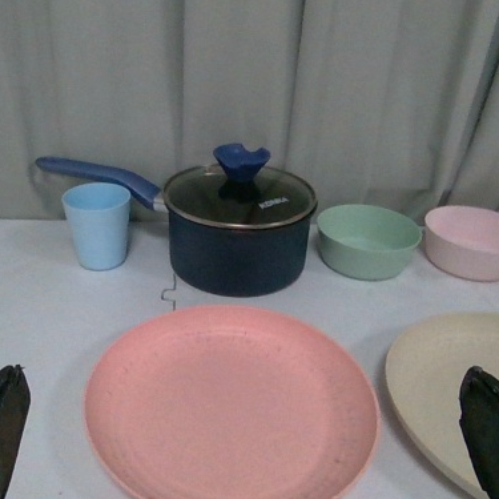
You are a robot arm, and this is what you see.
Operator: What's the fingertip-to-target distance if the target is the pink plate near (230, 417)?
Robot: 0.347 meters.
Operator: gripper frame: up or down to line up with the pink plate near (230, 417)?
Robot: Down.
